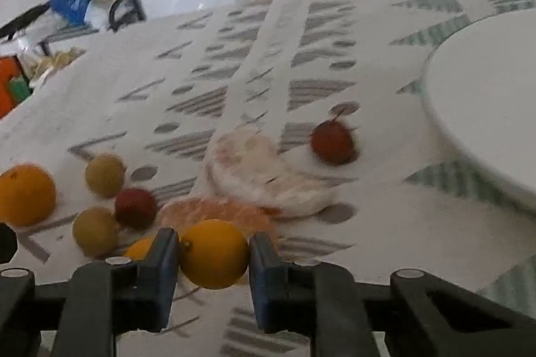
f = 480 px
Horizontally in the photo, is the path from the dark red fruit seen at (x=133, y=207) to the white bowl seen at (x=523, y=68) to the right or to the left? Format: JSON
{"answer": "right"}
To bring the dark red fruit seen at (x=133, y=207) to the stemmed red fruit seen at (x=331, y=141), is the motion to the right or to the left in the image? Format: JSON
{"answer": "right"}
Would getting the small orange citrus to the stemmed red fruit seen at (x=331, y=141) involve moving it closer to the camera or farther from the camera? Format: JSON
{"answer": "farther"}
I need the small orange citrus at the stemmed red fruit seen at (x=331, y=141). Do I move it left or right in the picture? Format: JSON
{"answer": "right"}
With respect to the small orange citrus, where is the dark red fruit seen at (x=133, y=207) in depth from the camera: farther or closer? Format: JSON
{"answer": "farther"}
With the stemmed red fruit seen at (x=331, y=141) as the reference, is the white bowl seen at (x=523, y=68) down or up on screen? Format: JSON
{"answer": "up"}
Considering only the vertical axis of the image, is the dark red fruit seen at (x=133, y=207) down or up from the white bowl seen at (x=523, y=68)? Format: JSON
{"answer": "down"}
